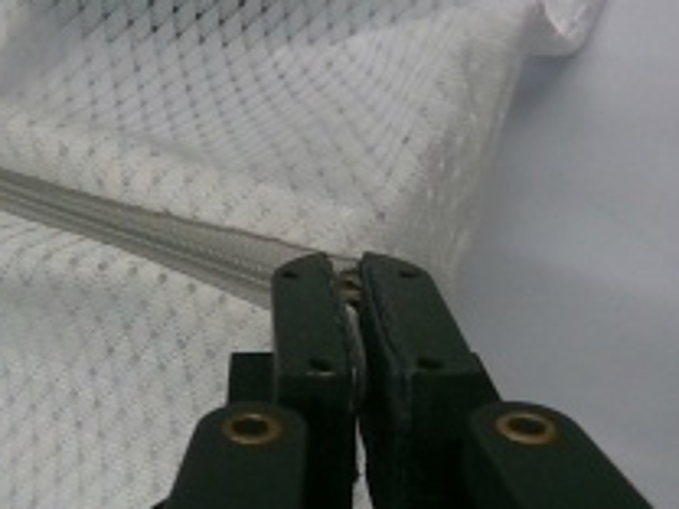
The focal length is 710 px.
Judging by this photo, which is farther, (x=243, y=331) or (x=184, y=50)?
(x=184, y=50)

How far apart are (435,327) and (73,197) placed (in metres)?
0.120

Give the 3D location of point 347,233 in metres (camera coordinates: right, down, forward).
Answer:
(0.001, -0.004, 0.150)

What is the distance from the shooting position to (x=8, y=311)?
17.7cm

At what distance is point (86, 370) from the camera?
0.556ft

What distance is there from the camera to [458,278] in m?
0.169

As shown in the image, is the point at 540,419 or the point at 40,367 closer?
the point at 540,419

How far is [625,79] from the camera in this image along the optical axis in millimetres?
191

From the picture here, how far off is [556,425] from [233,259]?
9.9cm

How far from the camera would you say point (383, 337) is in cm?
8.8

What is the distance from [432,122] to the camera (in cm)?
16.6

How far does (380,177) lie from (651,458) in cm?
8.0

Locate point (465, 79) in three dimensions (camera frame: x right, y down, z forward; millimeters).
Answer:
(29, -40, 168)

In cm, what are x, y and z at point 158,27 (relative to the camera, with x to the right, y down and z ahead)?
(-5.3, -6.6, 20.4)

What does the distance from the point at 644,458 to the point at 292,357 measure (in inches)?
3.69

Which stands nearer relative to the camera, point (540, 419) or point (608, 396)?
point (540, 419)

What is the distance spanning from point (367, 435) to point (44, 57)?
0.163 m

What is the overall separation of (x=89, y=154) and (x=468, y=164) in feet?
0.297

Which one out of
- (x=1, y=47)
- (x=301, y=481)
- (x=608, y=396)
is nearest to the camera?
(x=301, y=481)

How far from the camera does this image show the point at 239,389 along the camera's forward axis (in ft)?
0.283

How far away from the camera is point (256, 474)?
0.064m

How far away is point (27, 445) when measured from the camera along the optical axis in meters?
0.168

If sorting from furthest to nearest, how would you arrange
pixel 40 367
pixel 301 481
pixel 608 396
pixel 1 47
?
pixel 1 47, pixel 40 367, pixel 608 396, pixel 301 481
